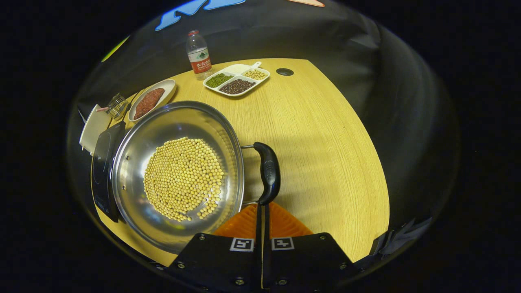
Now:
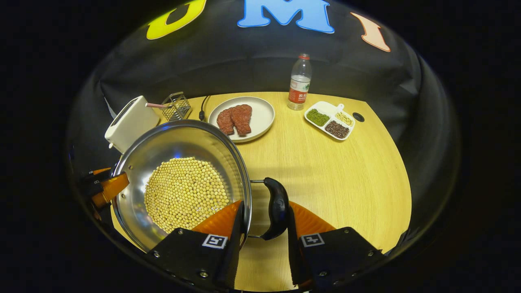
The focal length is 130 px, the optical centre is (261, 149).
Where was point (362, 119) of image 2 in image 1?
[290, 73]
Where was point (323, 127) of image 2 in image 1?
[217, 88]
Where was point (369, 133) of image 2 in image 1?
[295, 85]
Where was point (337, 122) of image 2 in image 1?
[243, 79]
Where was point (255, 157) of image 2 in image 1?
hidden
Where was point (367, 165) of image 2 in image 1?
[278, 121]
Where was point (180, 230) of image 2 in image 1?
on the gripper
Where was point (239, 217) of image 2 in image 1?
on the gripper
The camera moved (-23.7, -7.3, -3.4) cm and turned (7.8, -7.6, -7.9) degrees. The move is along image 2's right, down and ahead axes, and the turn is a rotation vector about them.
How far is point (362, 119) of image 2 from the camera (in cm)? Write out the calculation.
Same point in image 1: (290, 73)
Lens distortion: too large to triangulate
Estimated depth ≈ 39.7 cm
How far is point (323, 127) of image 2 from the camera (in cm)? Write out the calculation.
Same point in image 1: (217, 88)
Lens distortion: too large to triangulate
Estimated depth ≈ 35.6 cm
